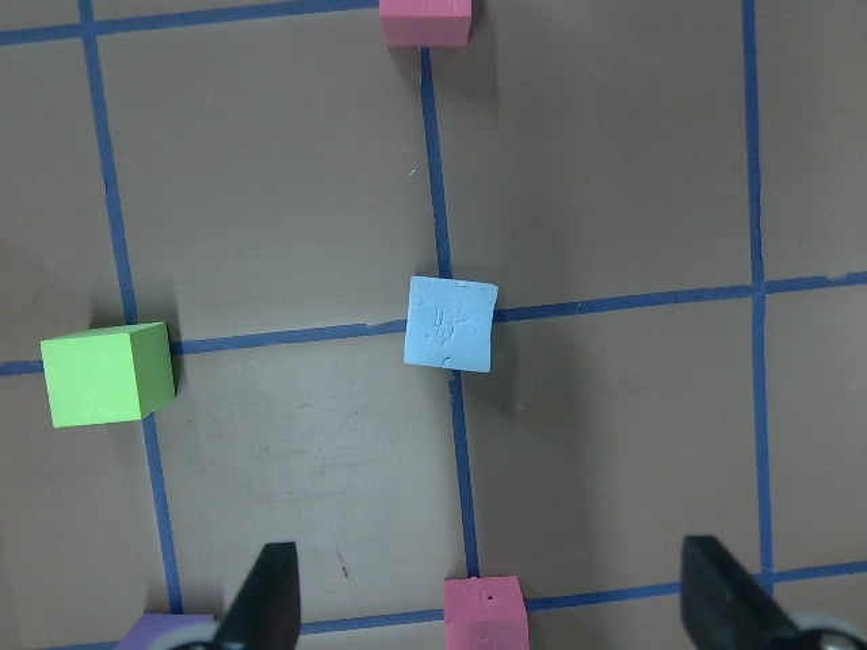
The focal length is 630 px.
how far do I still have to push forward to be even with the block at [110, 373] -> around 258 mm
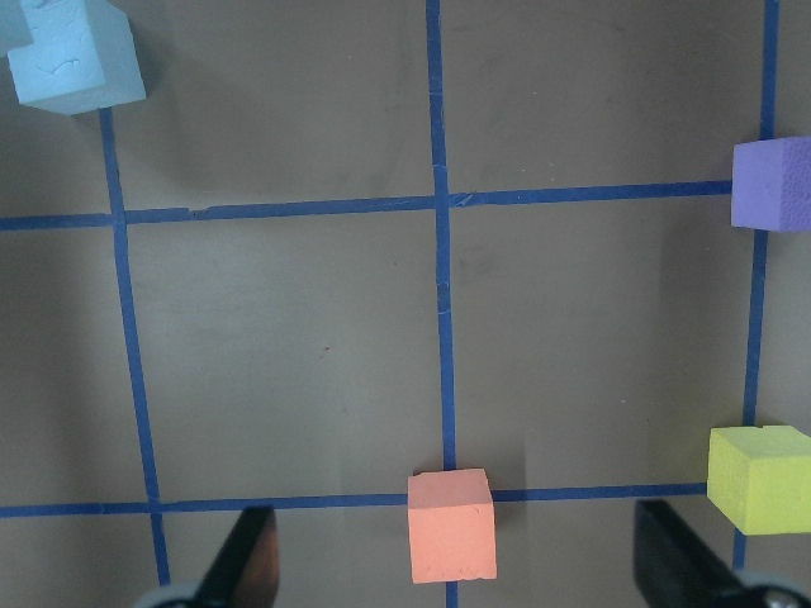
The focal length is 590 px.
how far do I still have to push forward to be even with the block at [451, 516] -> around 247 mm
